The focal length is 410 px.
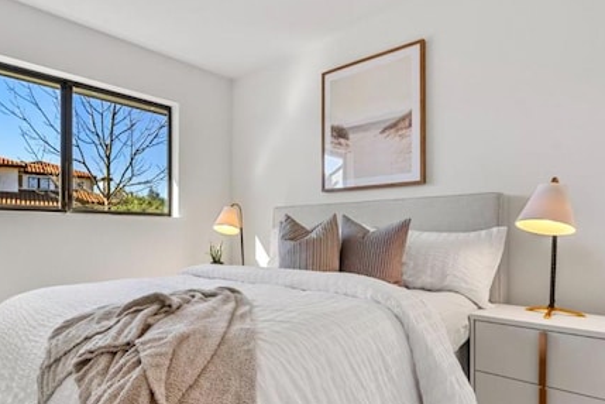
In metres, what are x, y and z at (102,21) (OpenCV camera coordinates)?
(-1.50, -1.34, 3.02)

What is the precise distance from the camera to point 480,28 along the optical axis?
9.14 feet

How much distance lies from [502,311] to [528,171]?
827mm

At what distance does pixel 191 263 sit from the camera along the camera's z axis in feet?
12.2

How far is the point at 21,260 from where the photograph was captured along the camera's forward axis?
8.49ft

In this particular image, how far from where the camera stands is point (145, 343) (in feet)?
2.98

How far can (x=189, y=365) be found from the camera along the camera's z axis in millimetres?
884

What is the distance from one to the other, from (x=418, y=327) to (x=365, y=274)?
2.49ft

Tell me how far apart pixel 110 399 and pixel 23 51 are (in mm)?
2881

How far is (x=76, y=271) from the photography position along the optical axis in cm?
288

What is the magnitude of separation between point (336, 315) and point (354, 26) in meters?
2.61

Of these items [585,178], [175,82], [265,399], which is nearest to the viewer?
[265,399]

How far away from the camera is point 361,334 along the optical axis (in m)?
1.34

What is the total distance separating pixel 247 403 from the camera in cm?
88

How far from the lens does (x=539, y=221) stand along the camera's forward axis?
6.91ft

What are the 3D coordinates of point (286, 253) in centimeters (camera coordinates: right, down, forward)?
(-10, 31, 243)

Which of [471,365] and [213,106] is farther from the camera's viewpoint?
[213,106]

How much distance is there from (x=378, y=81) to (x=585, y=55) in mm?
1173

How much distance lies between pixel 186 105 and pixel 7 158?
63.4 inches

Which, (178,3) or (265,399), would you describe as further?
(178,3)

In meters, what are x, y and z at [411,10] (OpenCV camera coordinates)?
(0.70, -1.28, 3.06)

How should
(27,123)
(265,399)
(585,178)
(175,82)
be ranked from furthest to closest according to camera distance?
(175,82), (27,123), (585,178), (265,399)

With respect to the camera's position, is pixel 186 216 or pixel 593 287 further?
pixel 186 216
